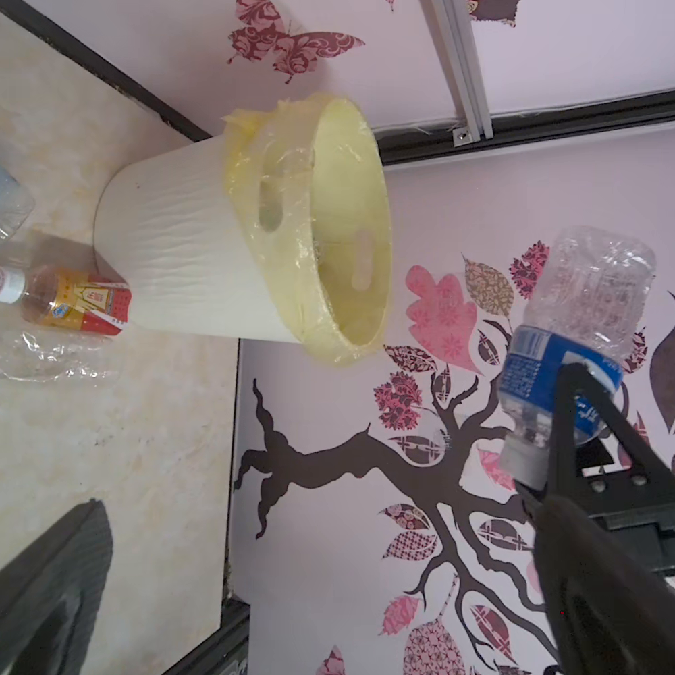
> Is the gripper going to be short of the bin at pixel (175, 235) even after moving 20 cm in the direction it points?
Yep
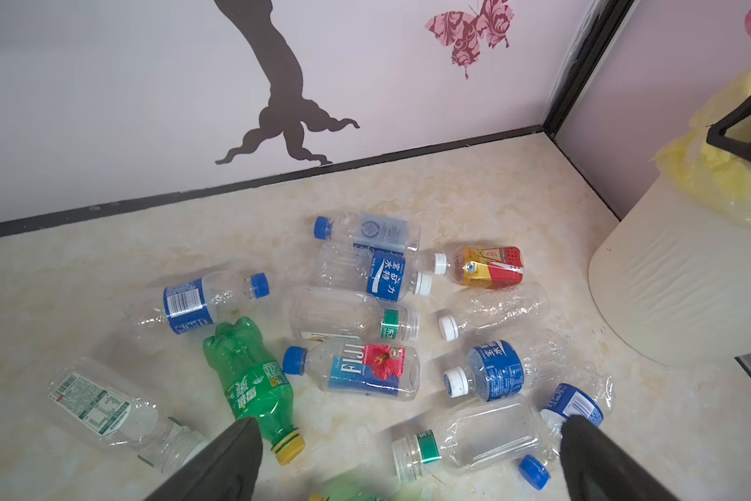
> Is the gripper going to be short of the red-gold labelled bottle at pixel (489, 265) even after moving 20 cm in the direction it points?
Yep
